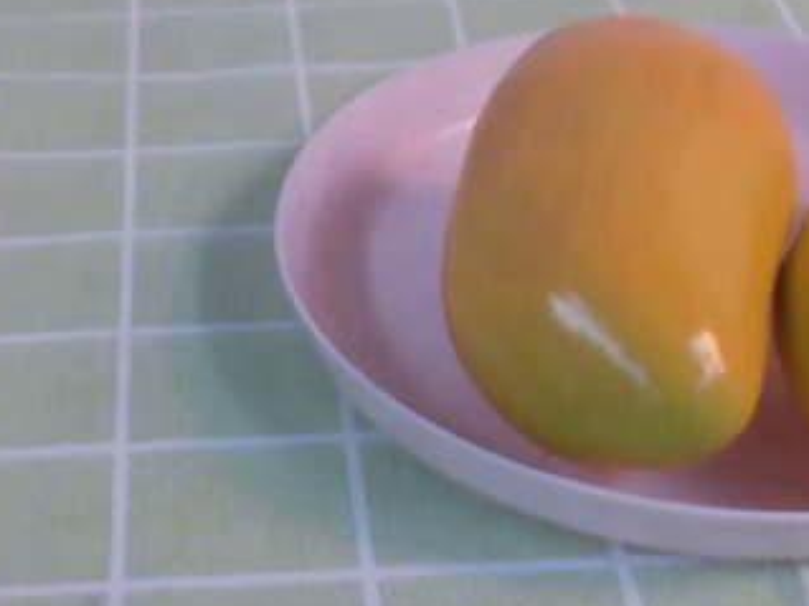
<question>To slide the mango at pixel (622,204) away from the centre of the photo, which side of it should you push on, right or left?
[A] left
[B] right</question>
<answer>A</answer>
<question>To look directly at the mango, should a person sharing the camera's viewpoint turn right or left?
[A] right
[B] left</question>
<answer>A</answer>
